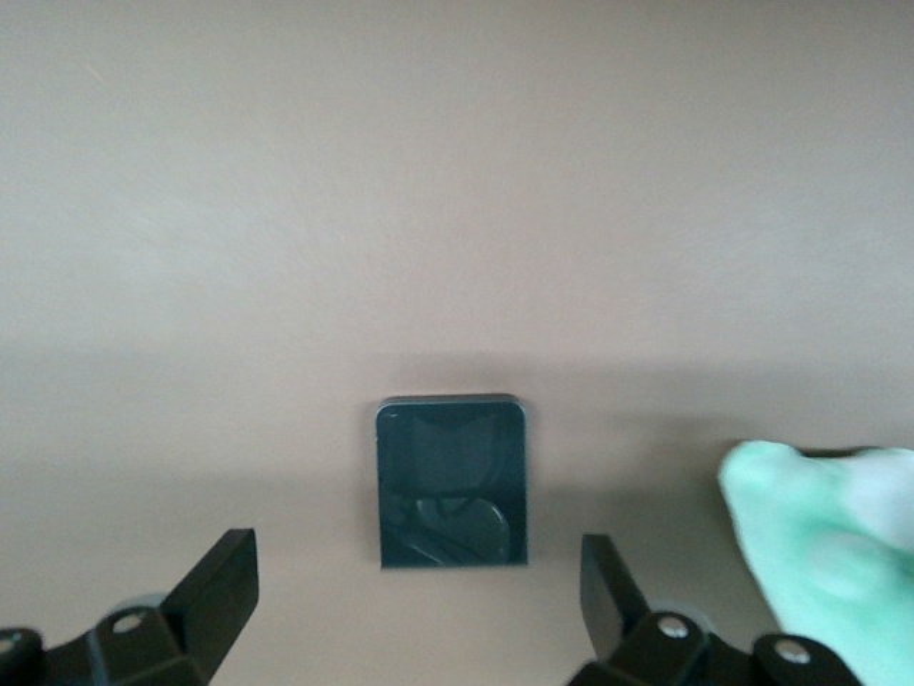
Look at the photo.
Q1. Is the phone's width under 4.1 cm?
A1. no

